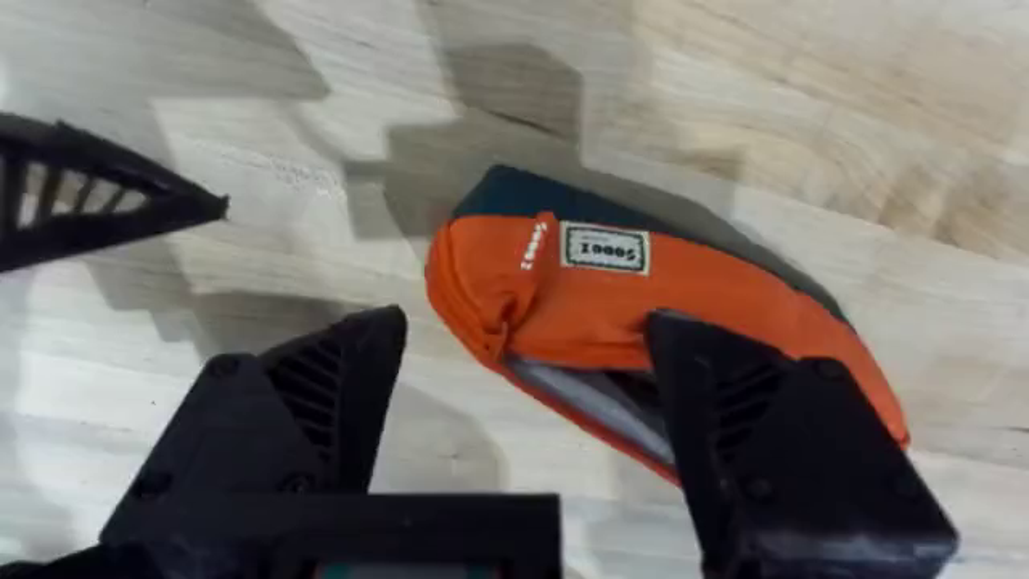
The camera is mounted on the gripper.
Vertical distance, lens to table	25 cm
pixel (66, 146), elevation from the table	11 cm
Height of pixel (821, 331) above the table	8 cm
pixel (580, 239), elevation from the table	4 cm
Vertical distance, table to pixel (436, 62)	0 cm
